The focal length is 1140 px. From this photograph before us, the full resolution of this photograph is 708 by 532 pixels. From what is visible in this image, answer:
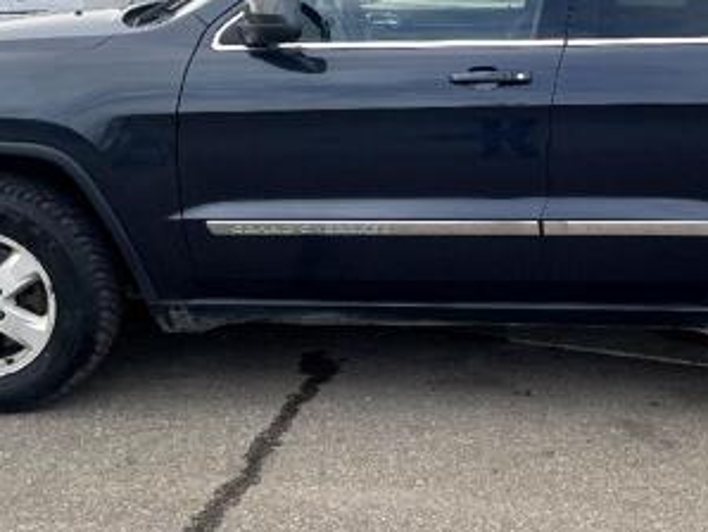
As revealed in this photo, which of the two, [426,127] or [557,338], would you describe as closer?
[426,127]

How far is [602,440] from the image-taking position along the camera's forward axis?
3.61 metres

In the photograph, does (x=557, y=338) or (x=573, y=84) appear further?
(x=557, y=338)

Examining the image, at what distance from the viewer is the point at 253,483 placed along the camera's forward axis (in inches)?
134

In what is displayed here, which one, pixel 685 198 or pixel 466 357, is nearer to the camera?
pixel 685 198

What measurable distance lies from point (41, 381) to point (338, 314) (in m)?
0.96

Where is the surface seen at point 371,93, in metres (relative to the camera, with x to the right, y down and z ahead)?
(0.05, -0.53, 3.48)

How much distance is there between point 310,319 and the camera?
3752 mm

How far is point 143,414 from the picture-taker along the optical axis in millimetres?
3898

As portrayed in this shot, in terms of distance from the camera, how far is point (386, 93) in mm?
3467

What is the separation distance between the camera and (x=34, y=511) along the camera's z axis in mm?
3268

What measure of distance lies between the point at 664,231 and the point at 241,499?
146cm

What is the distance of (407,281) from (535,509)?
0.83 m

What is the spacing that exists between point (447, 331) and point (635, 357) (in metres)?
0.77

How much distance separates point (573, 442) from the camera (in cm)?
360

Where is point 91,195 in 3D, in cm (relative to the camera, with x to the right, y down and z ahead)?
(-80, -22, 366)

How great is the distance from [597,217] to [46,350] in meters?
1.79

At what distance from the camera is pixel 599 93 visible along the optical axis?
11.1 feet

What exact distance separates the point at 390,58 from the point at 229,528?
4.71 feet

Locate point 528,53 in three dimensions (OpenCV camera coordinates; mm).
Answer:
(533, -651, 3441)

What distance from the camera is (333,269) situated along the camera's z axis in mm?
3624
